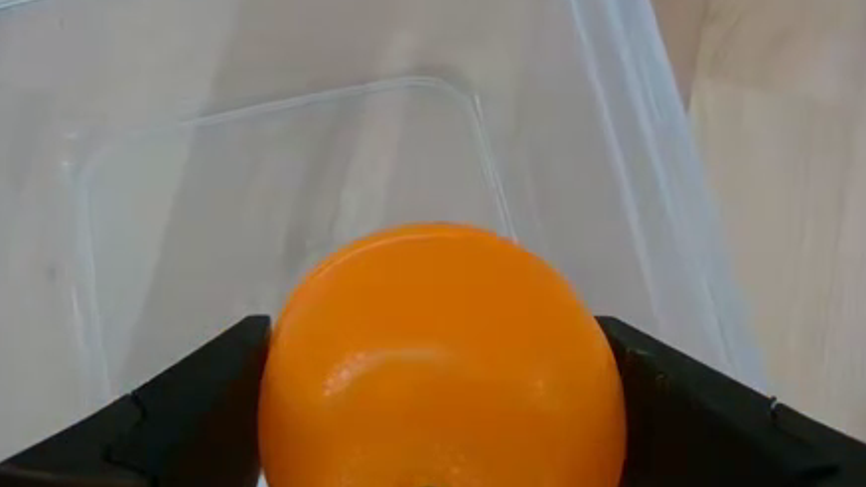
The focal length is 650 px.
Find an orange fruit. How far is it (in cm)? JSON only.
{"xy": [441, 406], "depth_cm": 7.8}
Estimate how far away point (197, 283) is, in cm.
18.5
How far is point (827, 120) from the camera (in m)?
0.19
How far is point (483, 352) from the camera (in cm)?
7.9
